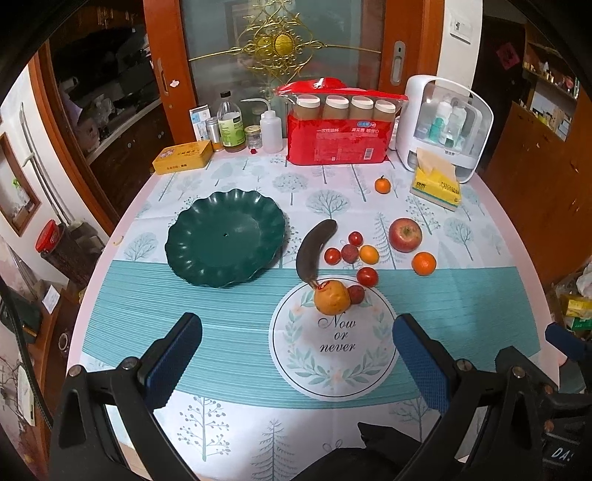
What distance separates the blackened banana at 315,248 from the camera? No need to be exact.
Around 39 cm.
What is the true 3D distance from the smaller mandarin at 382,184 to the tissue pack at 437,184? No need to be exact.
Around 15 cm.
In this photo, does the smaller mandarin at 382,184 lie less than 20 cm from the point the shot was taken from?
Nope.
Depth of the apple at 405,234 from the viewer? No need to be exact.
Around 38 cm.
Camera distance of the green plate at 207,266? No need to be exact.
Around 39 cm.
